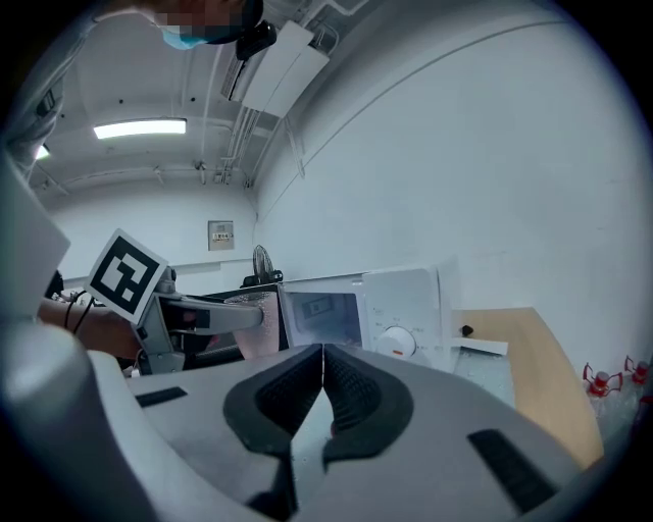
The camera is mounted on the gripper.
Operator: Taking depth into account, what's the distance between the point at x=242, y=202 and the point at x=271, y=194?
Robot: 89.4 cm
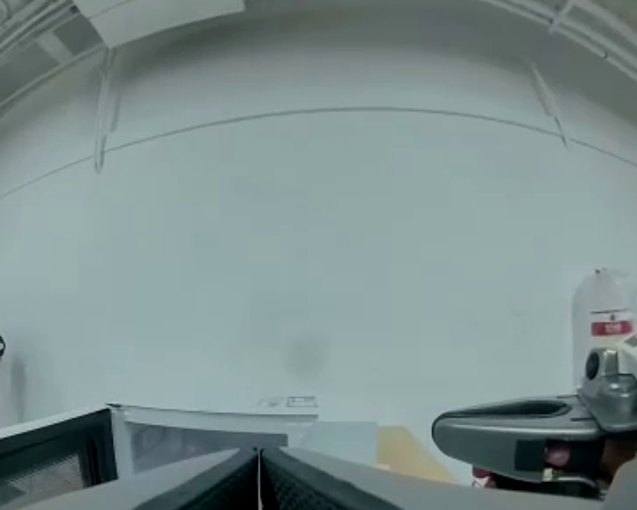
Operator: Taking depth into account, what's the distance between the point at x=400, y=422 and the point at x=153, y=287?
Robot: 114.5 cm
